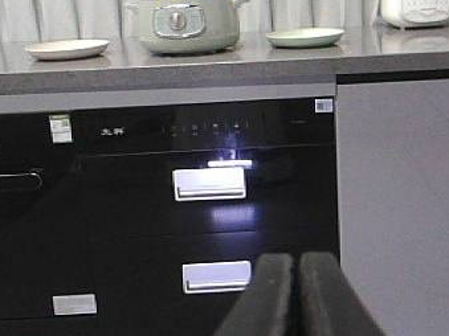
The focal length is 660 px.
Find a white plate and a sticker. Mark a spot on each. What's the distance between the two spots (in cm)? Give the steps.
White plate: at (64, 49), depth ≈ 154.0 cm
Sticker: at (66, 304), depth ≈ 157.6 cm
Difference across the image ≈ 60.2 cm
Depth difference = 157.6 − 154.0 = 3.6 cm
Distance = √(difference across the image² + depth difference²) = √(60.2² + 3.6²) = 60.3 cm
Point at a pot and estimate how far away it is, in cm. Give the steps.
Location: (194, 23)
Opposite edges: (135, 27), (237, 21)
Span in pixels = √((237 − 135)² + (27 − 21)²) = 102 px
True span ≈ 23.7 cm
Depth = focal length × true span ÷ span in pixels = 660 × 23.7 ÷ 102 = 153.4 cm
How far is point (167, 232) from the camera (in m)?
1.529
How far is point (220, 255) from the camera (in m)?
1.550
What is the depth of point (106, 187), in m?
1.494
